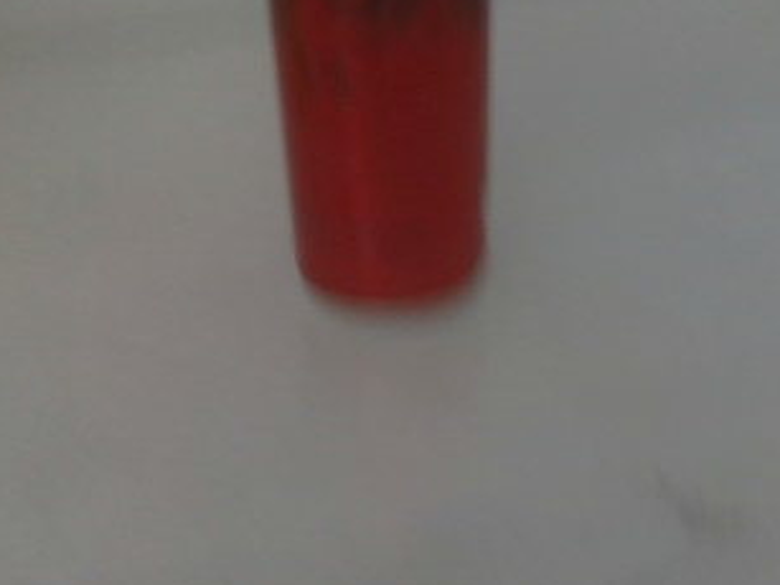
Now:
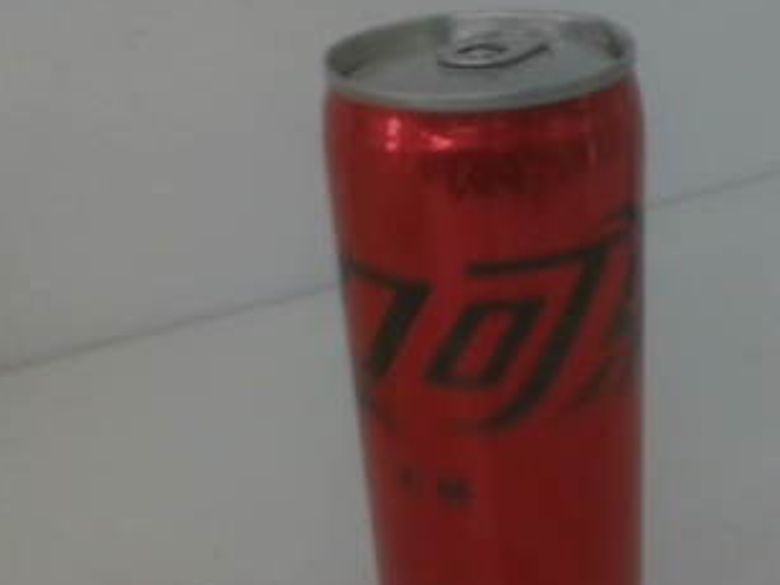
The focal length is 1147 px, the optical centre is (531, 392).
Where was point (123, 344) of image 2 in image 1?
[102, 27]
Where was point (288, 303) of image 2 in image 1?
[249, 11]
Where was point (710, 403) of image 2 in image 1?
[596, 113]
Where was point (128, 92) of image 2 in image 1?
out of view
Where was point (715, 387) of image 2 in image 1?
[604, 103]
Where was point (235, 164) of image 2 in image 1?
out of view
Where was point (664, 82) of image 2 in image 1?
out of view
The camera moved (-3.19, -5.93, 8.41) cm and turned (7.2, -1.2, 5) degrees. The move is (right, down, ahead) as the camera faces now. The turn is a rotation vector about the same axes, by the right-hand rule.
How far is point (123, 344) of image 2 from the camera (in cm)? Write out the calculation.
In image 1: (102, 27)
Lens distortion: small
With the camera's turn undone = (102, 27) rotated by (-7.2, 1.2, -5) degrees = (118, 218)
Disparity in y = 218 - 344 = -126 px
Pixels from centre = 218 - 392 = -174 px
Depth = (focal length * move down - pixels from centre * move ahead) / disparity = (1147 * (-5.93) - (-174) * 8.41) / (-126) = (-6801.71 - (-1463.34)) / (-126) = -5338.37 / (-126) = 42.4 cm
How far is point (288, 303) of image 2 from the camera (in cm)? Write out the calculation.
In image 1: (249, 11)
Lens distortion: small
With the camera's turn undone = (249, 11) rotated by (-7.2, 1.2, -5) degrees = (258, 190)
Disparity in y = 190 - 303 = -113 px
Pixels from centre = 190 - 392 = -202 px
Depth = (focal length * move down - pixels from centre * move ahead) / disparity = (1147 * (-5.93) - (-202) * 8.41) / (-113) = (-6801.71 - (-1698.82)) / (-113) = -5102.89 / (-113) = 45.2 cm
